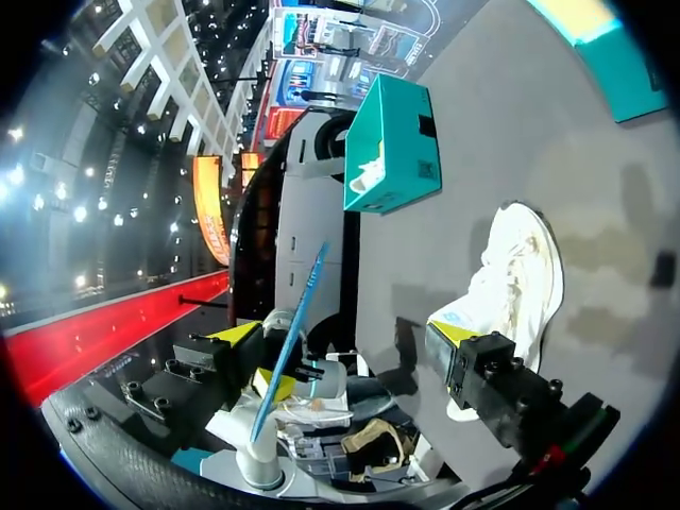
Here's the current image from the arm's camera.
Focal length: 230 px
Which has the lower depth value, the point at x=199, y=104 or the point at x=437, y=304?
That would be the point at x=437, y=304.
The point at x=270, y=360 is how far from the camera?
Maybe 26.4 cm.
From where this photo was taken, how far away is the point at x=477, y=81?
The point at x=477, y=81 sits about 28.9 cm away.
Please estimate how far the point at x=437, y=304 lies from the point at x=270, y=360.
36.0 cm
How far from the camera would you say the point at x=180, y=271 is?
Somewhere near 534.2 cm.
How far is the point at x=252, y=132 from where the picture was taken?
617.6 cm from the camera.
